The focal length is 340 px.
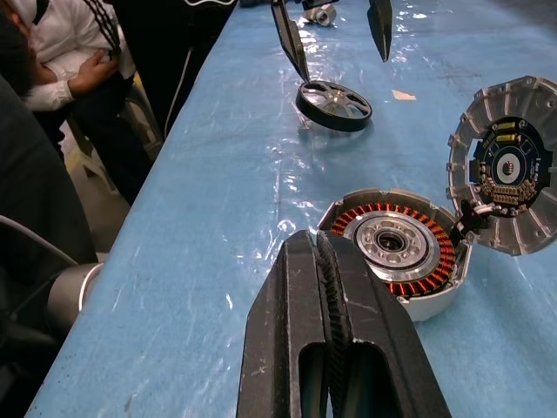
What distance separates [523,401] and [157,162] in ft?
1.067

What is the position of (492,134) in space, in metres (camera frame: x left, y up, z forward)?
(-0.123, 0.043, 0.194)

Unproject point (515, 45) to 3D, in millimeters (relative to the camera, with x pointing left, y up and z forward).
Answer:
(-347, 238, 493)

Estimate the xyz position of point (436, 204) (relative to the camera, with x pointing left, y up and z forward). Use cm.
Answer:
(-12.7, 0.5, 27.1)

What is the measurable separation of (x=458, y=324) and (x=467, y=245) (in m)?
0.047

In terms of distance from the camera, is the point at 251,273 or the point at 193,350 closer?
the point at 193,350

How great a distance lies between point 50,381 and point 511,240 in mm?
256

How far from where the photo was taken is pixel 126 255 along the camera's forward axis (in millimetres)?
250

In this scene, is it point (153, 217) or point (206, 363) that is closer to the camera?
point (206, 363)

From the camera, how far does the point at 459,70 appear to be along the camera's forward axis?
44.4 cm

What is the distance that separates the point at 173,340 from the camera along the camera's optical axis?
199 mm

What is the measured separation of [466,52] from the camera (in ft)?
1.593

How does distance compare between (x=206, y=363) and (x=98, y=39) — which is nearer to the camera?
(x=206, y=363)

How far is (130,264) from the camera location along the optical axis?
9.58 inches

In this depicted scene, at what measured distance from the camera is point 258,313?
68 mm

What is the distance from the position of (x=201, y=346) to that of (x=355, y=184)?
0.178 meters

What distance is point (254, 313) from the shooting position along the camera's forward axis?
0.069 m

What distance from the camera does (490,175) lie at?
19.6 centimetres

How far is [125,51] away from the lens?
1.079 meters

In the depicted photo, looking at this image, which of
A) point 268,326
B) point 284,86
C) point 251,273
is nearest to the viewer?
point 268,326

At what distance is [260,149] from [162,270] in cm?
15.9

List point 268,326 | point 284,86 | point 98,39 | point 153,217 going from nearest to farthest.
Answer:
1. point 268,326
2. point 153,217
3. point 284,86
4. point 98,39
